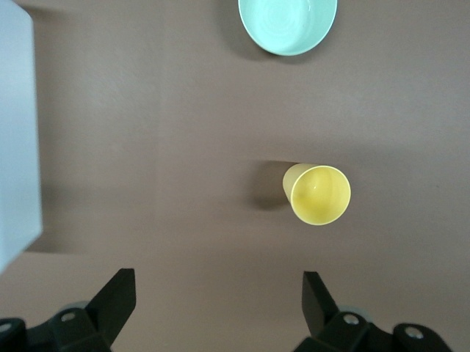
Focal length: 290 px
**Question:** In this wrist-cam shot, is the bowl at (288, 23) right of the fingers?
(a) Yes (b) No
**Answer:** a

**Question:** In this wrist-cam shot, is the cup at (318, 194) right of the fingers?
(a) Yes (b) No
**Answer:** a

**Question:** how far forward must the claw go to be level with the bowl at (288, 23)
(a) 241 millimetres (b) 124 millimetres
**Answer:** a

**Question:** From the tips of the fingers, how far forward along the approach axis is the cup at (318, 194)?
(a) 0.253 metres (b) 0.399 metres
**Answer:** a

